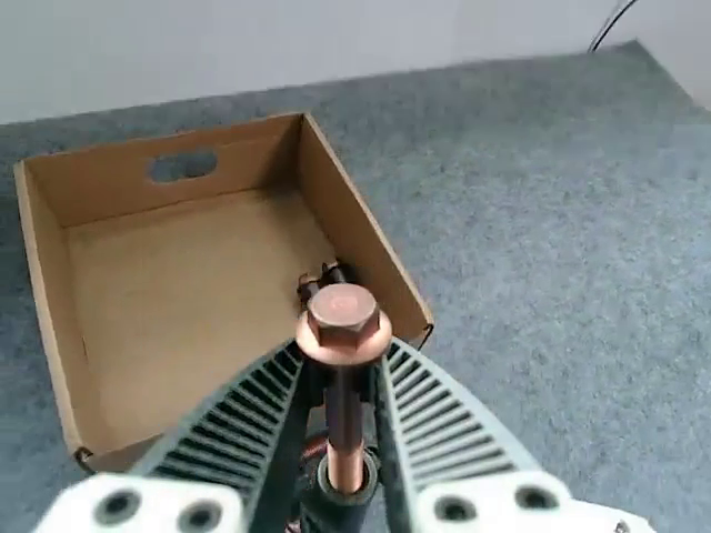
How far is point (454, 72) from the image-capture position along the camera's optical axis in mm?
520

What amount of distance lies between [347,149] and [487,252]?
14.6 centimetres

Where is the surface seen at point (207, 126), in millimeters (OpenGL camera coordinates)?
(-123, 115, -414)

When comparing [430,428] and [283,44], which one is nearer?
[430,428]

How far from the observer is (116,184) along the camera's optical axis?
0.323 metres

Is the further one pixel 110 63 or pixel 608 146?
pixel 608 146

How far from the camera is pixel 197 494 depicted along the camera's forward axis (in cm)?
7.2

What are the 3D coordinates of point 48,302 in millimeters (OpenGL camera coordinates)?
(-143, -17, -234)

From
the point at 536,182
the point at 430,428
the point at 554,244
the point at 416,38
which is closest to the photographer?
the point at 430,428

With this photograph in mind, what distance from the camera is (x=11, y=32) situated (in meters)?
0.337

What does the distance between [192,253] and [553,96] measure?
403mm

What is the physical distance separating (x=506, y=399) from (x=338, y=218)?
6.18 inches

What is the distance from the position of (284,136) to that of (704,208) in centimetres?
38.6

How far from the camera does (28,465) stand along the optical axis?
0.863 feet

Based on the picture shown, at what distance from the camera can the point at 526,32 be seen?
0.539 meters

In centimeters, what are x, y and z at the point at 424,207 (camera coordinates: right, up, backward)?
(5.4, 4.6, -39.5)

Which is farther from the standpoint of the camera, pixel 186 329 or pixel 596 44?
pixel 596 44

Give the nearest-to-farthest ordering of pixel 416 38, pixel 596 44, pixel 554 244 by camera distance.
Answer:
pixel 554 244
pixel 416 38
pixel 596 44

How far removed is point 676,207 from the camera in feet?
1.481

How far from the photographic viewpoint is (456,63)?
1.737ft

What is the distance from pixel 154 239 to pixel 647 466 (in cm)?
34.3

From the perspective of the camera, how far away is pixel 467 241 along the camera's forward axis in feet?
1.248

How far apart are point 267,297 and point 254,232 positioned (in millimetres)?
54
